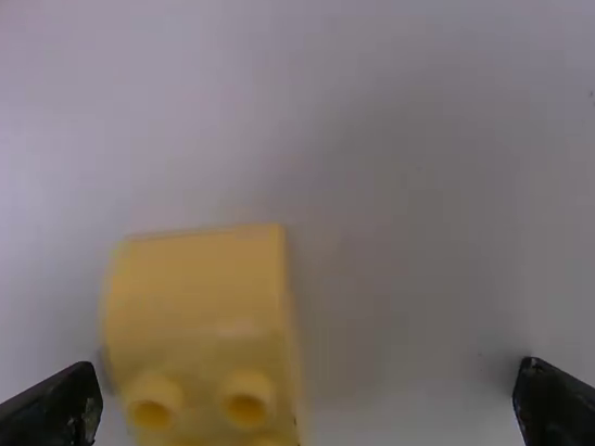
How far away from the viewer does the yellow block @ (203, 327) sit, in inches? 2.7 in
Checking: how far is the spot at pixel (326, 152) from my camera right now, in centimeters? 7.8 cm
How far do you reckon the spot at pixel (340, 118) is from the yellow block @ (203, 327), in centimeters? 4.3 cm
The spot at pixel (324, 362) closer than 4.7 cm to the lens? no
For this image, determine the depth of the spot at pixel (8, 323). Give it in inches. 3.7 in
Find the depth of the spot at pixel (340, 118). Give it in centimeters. 7.6 cm
